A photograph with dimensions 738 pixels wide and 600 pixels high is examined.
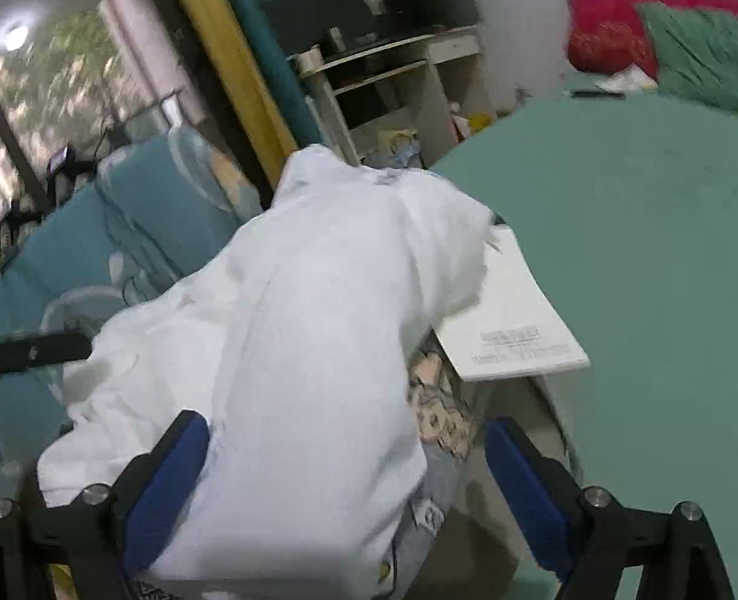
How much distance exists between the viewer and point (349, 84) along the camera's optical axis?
4.274 ft

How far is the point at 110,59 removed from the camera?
232.7cm

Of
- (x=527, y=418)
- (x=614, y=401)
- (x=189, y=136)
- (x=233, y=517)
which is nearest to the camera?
(x=233, y=517)

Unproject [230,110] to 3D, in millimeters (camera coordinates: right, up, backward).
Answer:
(-551, 782, -1344)

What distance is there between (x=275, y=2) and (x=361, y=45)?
0.439m

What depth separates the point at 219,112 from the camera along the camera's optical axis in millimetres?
1385

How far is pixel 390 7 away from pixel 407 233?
6.658 feet

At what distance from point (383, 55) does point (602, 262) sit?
1.484 metres

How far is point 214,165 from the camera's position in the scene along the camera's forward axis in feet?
2.468

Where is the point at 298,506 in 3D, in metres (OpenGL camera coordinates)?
(-0.016, -0.048, -0.078)

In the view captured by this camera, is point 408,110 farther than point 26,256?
Yes

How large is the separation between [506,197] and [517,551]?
1.484 ft

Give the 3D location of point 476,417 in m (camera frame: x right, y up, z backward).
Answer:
(0.043, -0.046, -0.140)

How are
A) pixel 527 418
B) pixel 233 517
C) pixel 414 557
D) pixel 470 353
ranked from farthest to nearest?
1. pixel 527 418
2. pixel 470 353
3. pixel 414 557
4. pixel 233 517

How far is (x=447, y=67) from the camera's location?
5.270 feet

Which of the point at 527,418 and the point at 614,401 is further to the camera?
the point at 614,401

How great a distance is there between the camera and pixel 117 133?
72.0 cm

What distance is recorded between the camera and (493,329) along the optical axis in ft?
0.484

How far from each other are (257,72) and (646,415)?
148.2cm

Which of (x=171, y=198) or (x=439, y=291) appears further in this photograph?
(x=171, y=198)

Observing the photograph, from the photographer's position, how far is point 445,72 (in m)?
1.632

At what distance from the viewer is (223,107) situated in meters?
1.350

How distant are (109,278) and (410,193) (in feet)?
2.495
